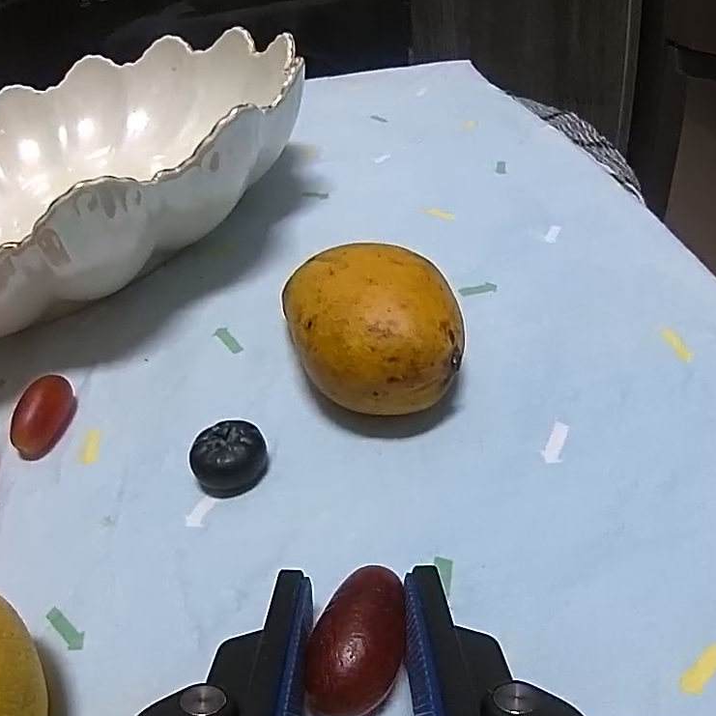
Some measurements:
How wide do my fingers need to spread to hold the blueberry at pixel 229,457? 2.1 cm
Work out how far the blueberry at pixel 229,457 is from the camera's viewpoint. 15.4 cm
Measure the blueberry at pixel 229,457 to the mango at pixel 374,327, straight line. 5.1 cm
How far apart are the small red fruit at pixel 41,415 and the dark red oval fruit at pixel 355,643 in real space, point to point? 13.2 cm
